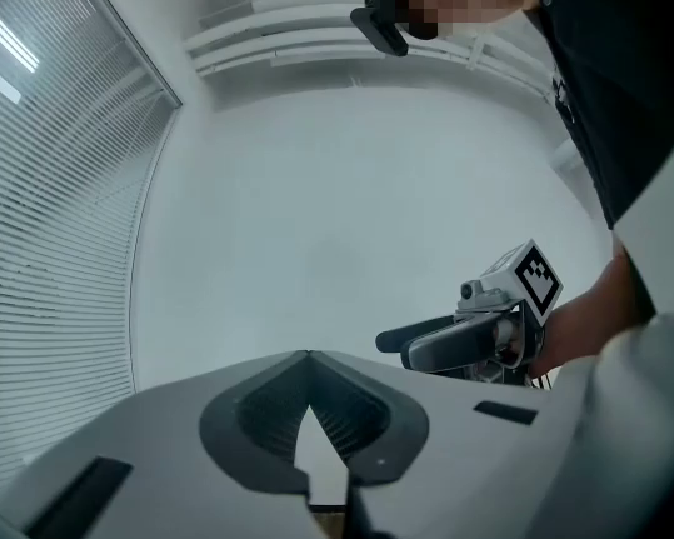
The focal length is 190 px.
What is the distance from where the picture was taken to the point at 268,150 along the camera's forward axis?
0.958 meters

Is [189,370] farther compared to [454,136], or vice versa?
[454,136]

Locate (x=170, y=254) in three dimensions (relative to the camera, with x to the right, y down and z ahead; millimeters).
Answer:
(-866, -68, 767)

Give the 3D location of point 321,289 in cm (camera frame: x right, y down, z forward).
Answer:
(-6.8, 9.2, 85.7)

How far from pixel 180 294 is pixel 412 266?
1.207m

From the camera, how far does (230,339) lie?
0.813m

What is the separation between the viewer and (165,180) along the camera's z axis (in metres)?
0.696

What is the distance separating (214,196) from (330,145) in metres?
0.743

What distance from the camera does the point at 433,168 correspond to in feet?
3.132

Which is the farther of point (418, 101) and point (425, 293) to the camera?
point (418, 101)

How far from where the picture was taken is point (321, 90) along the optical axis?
1.049 meters

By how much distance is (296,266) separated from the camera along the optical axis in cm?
86.7

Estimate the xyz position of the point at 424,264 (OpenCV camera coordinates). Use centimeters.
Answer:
(42.3, -2.1, 88.3)

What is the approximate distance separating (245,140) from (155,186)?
631 millimetres

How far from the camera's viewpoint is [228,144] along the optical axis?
0.967 m

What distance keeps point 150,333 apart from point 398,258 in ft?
3.978

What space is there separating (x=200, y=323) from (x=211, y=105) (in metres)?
1.613

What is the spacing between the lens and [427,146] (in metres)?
0.976

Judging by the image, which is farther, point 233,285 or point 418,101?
point 418,101

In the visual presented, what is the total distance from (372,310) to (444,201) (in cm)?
69.6

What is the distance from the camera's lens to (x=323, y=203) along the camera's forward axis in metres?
0.911
